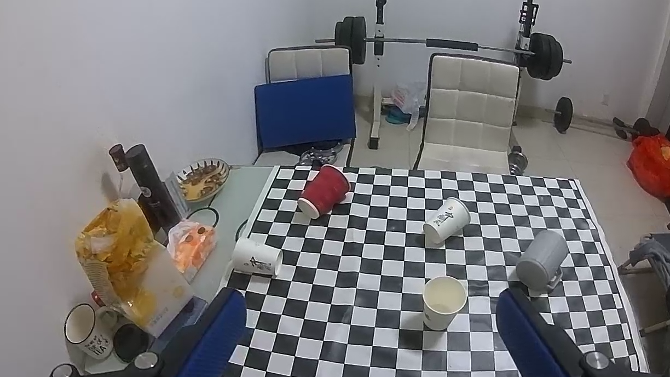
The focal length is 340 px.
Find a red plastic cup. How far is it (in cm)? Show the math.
Position in the image: (324, 190)
Edge pixels: (304, 213), (342, 173)
Size in the image = sqrt((342 - 304)^2 + (213 - 173)^2) = 55 px
True size: about 12.4 cm
Depth = focal length * true size / size in the image = 340 * 12.4 / 55 = 76.7 cm
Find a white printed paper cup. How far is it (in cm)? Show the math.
Position in the image: (446, 220)
Edge pixels: (425, 245), (463, 204)
Size in the image = sqrt((463 - 425)^2 + (245 - 204)^2) = 56 px
True size: about 11.8 cm
Depth = focal length * true size / size in the image = 340 * 11.8 / 56 = 71.6 cm
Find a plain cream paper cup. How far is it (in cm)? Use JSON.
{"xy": [444, 303], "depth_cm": 52.8}
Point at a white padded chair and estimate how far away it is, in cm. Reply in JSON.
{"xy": [469, 114], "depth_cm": 140.9}
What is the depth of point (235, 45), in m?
1.144
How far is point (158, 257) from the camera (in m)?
0.501
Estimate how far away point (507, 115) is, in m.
1.366
